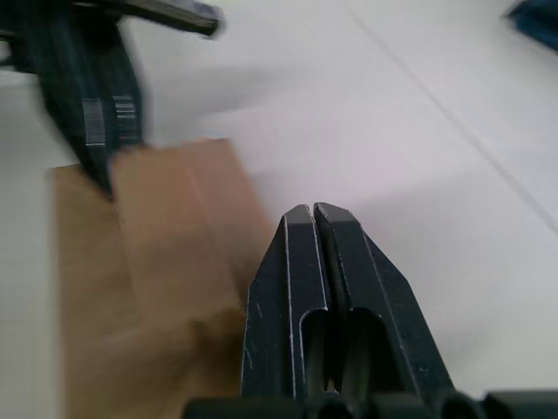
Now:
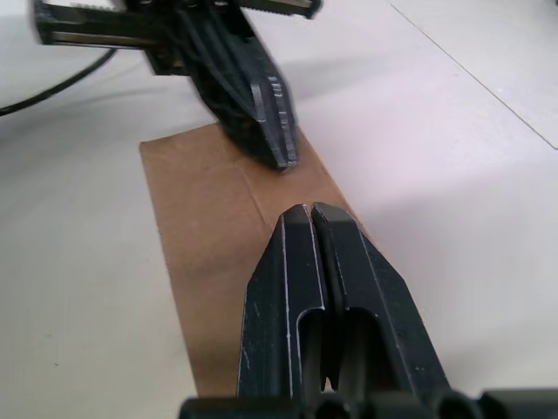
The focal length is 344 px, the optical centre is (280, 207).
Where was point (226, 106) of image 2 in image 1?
moved
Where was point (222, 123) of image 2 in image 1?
moved
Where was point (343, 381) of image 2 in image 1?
on the gripper
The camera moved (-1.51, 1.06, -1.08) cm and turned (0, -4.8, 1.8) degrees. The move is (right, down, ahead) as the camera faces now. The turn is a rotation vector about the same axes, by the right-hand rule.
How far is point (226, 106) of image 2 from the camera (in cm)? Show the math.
In image 1: it moved, so can't triangulate
Estimated depth ≈ 12.7 cm
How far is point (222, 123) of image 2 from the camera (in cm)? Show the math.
In image 1: it moved, so can't triangulate
Estimated depth ≈ 13.1 cm
